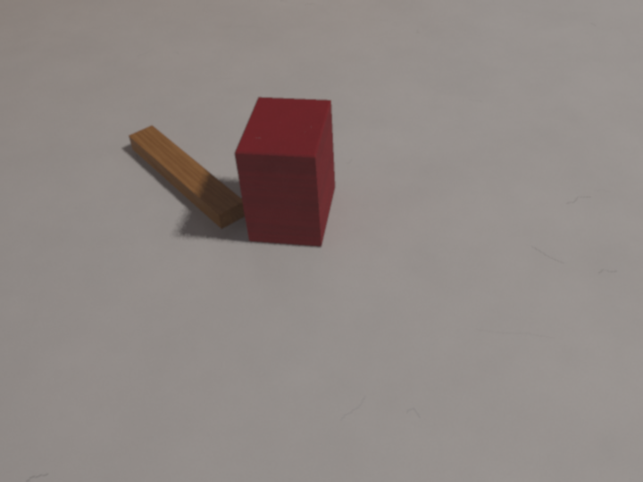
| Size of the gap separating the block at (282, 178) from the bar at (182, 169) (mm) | 7 |
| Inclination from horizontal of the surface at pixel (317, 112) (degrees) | 0 |
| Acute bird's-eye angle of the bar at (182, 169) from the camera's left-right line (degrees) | 51 |
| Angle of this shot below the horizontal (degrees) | 43 |
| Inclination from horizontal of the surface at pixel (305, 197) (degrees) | 90 |
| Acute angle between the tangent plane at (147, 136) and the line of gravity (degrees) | 90 |
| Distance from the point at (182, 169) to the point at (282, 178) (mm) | 99 |
